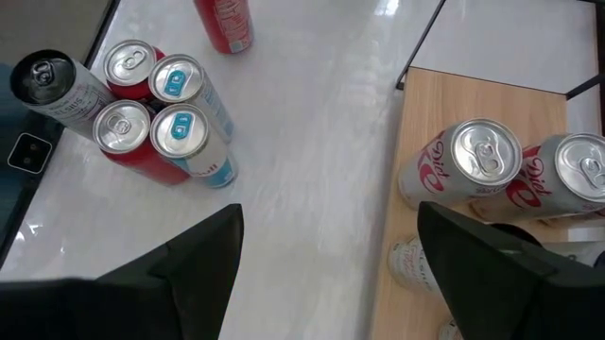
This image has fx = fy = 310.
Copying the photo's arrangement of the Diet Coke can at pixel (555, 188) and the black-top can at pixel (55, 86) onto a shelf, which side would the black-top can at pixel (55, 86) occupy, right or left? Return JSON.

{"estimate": "left"}

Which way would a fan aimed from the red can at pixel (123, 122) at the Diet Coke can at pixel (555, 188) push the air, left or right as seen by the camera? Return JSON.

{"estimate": "right"}

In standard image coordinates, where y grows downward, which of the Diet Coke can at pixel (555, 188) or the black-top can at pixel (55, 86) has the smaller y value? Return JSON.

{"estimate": "the black-top can"}

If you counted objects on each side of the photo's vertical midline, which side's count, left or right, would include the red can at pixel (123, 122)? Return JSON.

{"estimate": "left"}

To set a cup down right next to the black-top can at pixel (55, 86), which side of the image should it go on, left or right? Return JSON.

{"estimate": "left"}

